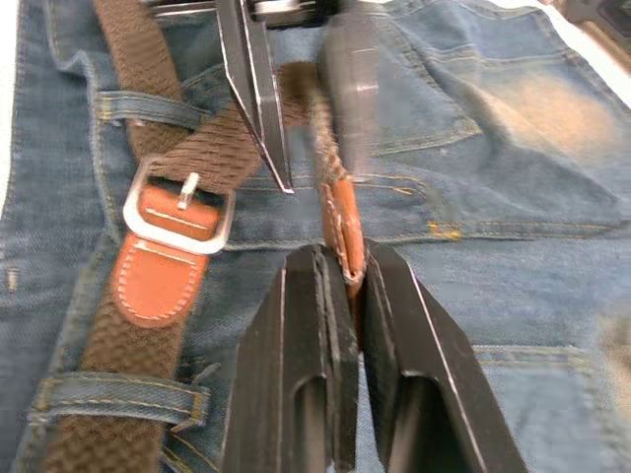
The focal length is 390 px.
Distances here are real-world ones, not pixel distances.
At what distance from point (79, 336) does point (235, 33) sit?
0.372ft

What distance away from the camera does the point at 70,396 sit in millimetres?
117

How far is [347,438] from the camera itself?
6.4cm

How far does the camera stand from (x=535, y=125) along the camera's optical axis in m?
0.306

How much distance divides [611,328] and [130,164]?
26.1 centimetres

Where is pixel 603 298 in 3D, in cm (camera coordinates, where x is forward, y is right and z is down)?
(21.2, 16.0, 3.6)

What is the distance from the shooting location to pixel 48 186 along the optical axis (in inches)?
6.89

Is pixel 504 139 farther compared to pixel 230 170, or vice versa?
pixel 504 139

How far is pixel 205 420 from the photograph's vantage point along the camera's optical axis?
127mm

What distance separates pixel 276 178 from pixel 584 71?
42.0cm

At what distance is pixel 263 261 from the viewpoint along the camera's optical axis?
168 millimetres

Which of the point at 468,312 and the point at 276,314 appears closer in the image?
the point at 276,314

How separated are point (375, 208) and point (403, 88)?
0.410 feet

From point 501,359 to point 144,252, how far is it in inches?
6.63

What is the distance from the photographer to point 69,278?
0.500ft

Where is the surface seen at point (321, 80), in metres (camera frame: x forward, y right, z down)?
(0.127, 0.002, -0.050)

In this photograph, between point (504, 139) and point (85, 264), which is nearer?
point (85, 264)

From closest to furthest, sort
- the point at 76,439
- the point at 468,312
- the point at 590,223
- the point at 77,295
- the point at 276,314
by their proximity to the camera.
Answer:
the point at 276,314, the point at 76,439, the point at 77,295, the point at 468,312, the point at 590,223

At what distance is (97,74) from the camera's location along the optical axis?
7.36 inches

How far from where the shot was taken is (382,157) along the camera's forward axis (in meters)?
0.244

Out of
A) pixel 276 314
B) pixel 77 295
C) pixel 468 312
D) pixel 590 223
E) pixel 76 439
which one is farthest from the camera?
pixel 590 223

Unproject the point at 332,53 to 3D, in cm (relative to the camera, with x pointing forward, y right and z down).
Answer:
(12.0, 0.6, -5.6)

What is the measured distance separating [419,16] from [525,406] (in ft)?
1.058
